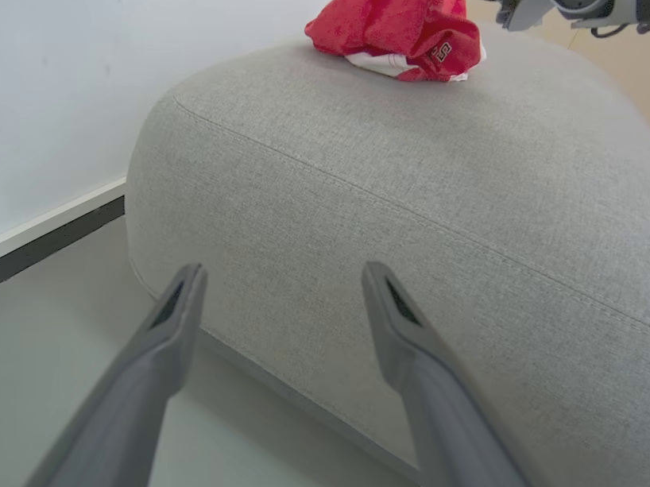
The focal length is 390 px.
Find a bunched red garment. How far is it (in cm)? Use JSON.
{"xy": [401, 21], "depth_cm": 33.5}
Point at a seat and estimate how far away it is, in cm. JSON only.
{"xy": [444, 227], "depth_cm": 27.4}
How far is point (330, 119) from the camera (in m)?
0.327
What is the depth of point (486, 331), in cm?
26.3
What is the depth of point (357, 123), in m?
0.324
